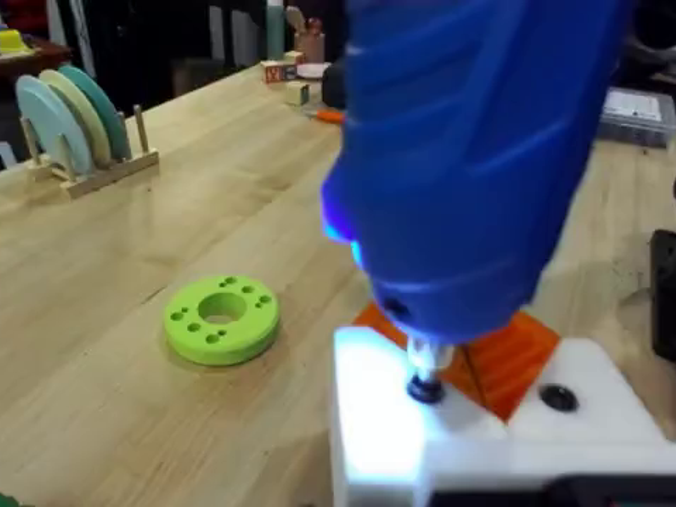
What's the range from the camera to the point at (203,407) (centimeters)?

34.1

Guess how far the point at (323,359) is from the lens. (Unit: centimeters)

38.2

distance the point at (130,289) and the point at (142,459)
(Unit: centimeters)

17.3

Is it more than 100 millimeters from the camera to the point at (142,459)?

yep

